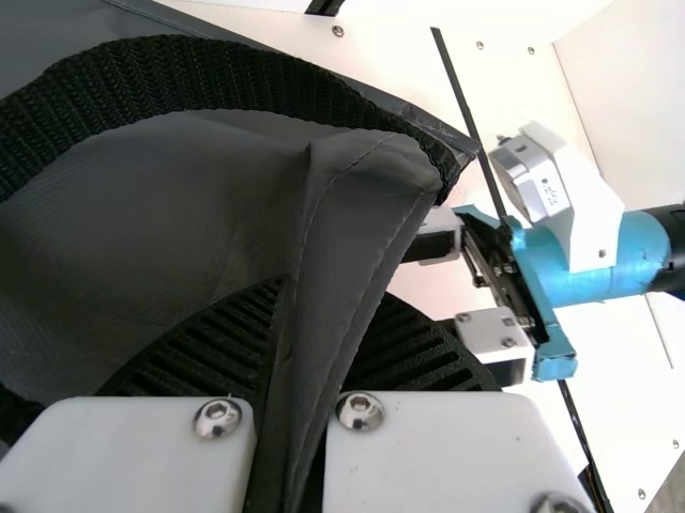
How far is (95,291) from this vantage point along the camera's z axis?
0.24m

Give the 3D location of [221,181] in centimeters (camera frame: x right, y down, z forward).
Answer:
(-8.7, -4.9, 29.9)

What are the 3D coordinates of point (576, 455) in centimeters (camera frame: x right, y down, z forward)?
(28.4, 25.1, 50.2)

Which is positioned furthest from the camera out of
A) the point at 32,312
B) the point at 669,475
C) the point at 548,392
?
the point at 669,475

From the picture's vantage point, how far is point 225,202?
29.8 cm

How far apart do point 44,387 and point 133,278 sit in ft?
0.24

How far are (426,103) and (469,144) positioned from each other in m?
0.07

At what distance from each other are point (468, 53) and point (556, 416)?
0.49 meters

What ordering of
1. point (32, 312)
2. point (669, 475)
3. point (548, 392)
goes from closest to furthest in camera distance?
point (32, 312)
point (548, 392)
point (669, 475)

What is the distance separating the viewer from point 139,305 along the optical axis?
0.835 feet

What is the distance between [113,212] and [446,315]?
0.33 metres

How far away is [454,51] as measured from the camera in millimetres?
561

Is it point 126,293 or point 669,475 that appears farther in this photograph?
point 669,475

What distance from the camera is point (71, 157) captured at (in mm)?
250

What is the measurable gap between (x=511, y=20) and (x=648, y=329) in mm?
526

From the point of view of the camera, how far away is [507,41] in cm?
64.3

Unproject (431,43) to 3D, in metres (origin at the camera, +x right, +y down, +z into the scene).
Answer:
(0.116, -0.269, 0.539)

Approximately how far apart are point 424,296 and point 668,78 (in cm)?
52.5

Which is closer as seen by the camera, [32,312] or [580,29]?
[32,312]

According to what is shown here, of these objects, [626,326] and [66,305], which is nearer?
[66,305]

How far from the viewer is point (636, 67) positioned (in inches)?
25.09

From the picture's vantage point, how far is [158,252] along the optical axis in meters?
0.27

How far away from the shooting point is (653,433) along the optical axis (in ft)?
1.96
